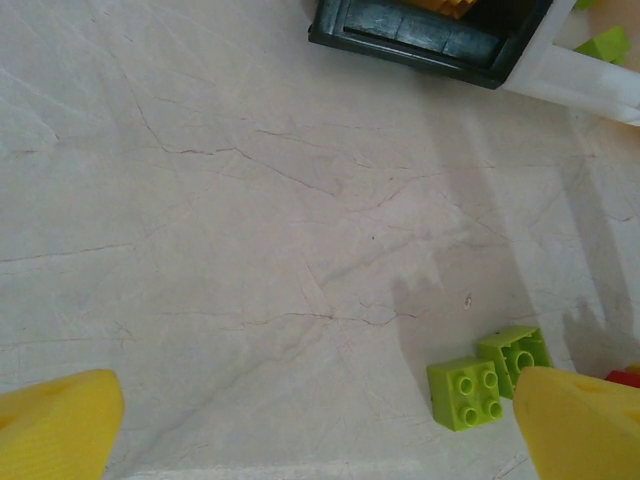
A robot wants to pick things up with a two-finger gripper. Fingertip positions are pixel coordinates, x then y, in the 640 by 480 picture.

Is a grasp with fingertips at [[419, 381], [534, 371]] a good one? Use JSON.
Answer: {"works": true}

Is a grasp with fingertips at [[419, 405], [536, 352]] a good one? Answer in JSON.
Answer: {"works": true}

